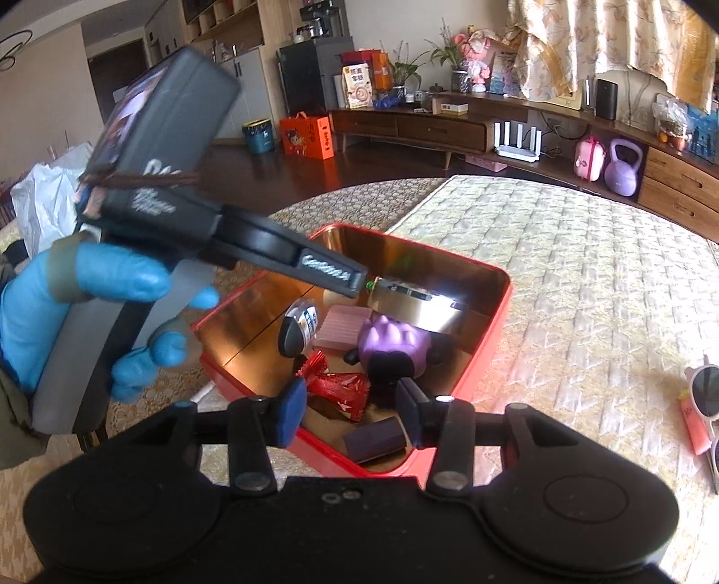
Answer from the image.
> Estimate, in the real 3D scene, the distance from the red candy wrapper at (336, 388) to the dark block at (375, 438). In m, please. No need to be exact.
0.04 meters
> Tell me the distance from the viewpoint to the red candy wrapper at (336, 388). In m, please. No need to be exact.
0.22 meters
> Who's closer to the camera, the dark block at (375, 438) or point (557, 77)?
the dark block at (375, 438)
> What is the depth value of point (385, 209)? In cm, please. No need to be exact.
47 centimeters
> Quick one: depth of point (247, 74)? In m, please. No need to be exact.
2.38 meters
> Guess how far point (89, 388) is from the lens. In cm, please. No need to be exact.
12 centimeters
